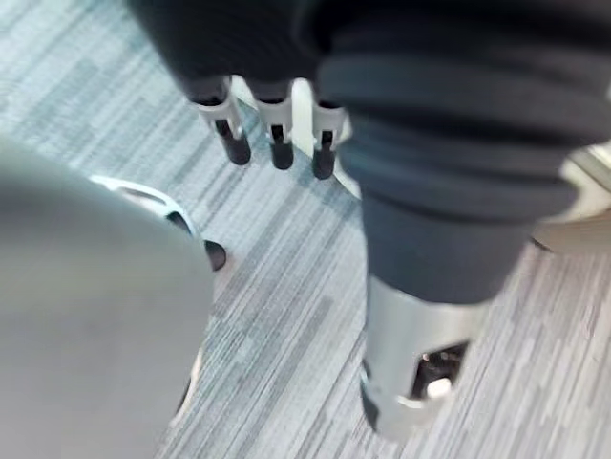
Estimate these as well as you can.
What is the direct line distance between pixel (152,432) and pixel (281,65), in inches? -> 7.9 in
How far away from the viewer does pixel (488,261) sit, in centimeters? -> 8.4 cm
